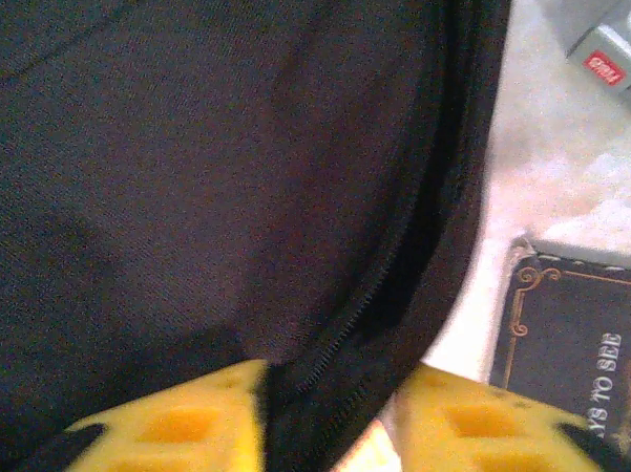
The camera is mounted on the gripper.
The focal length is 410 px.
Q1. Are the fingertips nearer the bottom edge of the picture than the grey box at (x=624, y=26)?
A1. Yes.

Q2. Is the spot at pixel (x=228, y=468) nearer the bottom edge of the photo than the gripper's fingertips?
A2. Yes.

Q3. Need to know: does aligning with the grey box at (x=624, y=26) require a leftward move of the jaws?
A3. no

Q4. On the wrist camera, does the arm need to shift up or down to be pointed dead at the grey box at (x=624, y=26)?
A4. I'd say up.

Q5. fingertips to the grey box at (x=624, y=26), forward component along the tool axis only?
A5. Roughly 4.1 inches.

